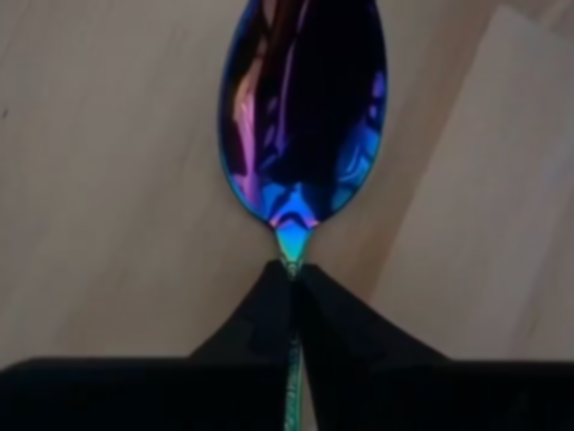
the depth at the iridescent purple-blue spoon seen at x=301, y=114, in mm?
96 mm.
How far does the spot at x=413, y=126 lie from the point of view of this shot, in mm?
104 mm.
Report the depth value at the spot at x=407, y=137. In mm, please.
104 mm.
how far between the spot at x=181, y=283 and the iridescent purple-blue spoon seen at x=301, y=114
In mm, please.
52 mm.
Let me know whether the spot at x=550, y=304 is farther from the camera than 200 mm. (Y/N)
N.
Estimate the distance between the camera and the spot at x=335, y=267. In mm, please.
103 mm.
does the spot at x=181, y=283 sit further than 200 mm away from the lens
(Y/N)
N.
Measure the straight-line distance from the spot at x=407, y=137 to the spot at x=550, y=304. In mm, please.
62 mm.
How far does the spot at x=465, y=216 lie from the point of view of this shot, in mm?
107 mm.
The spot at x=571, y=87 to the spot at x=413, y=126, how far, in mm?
45 mm.
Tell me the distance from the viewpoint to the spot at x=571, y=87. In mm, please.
109 mm.
